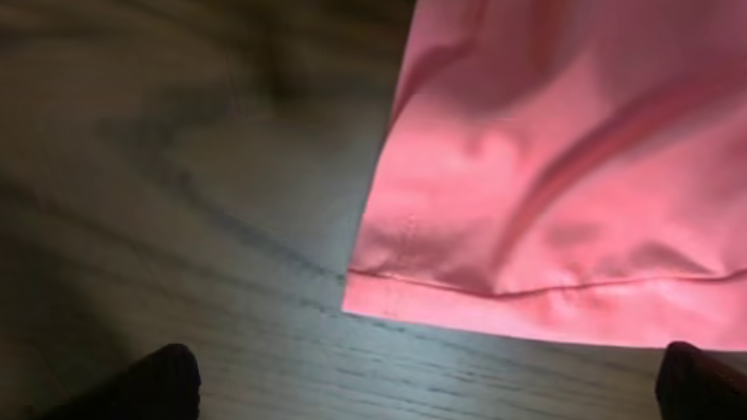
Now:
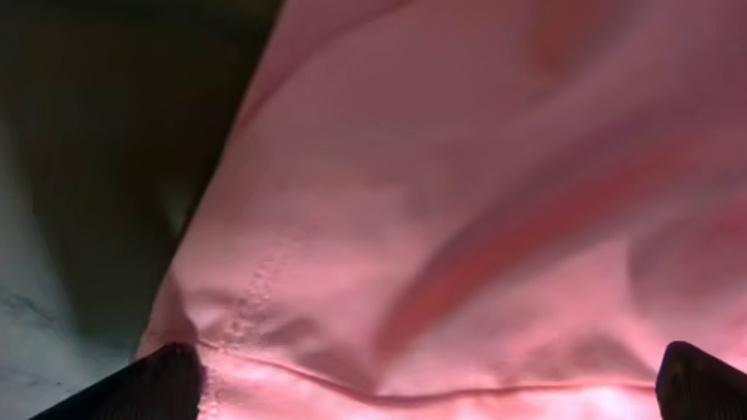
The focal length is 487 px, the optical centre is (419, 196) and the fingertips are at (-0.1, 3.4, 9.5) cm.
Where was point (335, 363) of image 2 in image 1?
[464, 277]
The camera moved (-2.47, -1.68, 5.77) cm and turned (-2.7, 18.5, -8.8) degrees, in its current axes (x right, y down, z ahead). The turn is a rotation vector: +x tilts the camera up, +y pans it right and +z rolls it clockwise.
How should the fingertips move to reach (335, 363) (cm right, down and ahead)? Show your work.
In image 1: (464, 277)
Lens distortion: small
With the camera's turn undone = (464, 277) rotated by (2.7, -18.5, 8.8) degrees = (294, 249)
Parallax in y = 249 - 363 = -114 px
Pixels from centre = 249 - 196 = 53 px
Depth = (focal length * move down - pixels from centre * move ahead) / parallax = (487 * (-1.68) - 53 * 5.77) / (-114) = (-818.16 - 305.81) / (-114) = -1123.97 / (-114) = 9.9 cm
Right of the camera = (x - centre x) * depth / focal length = (335 - 419) * 9.9 / 487 = -1.7 cm
Down from the camera = (y - centre y) * depth / focal length = (363 - 196) * 9.9 / 487 = 3.4 cm
Offset = (right, down, depth) - fingertips = (-1.7, 3.4, 9.9) - (-0.1, 3.4, 9.5) = (-1.6, 0.0, 0.4) cm
Would closing now pinch that exact spot? yes
